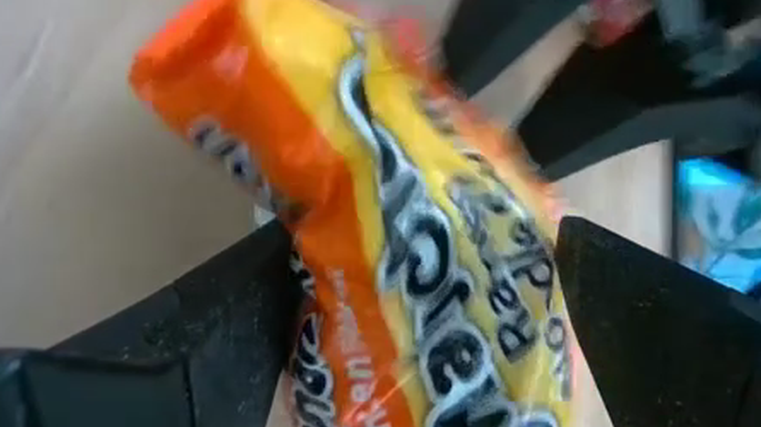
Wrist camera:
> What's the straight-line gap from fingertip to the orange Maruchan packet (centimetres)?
2.7 cm
